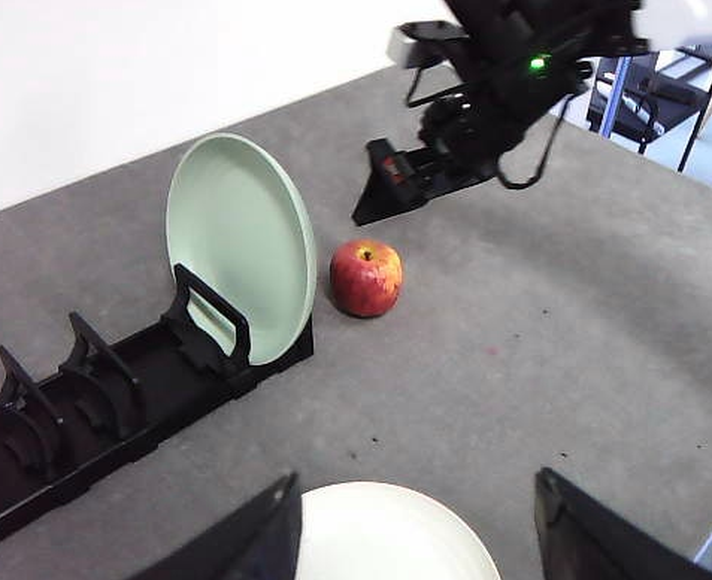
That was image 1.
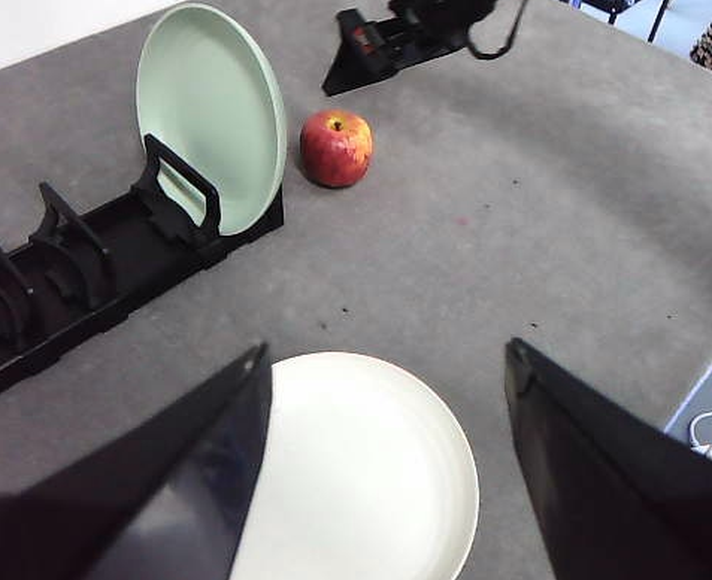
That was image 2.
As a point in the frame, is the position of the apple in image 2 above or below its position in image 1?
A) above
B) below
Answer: A) above
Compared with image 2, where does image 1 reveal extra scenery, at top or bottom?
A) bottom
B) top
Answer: B) top
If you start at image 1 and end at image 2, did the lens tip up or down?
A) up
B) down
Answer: B) down
